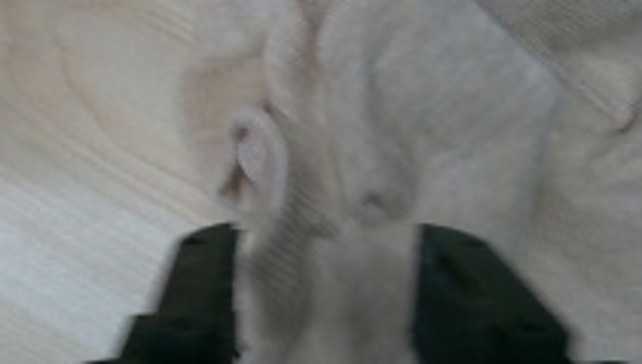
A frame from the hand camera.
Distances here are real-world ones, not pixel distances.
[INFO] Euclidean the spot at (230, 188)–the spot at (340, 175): 2.7 cm
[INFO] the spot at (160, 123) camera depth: 15.7 cm
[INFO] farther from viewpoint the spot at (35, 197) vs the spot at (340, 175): the spot at (35, 197)
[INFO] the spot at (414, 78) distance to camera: 12.8 cm
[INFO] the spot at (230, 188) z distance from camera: 14.3 cm
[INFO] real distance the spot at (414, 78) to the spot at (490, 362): 6.7 cm
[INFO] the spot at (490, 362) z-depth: 7.4 cm
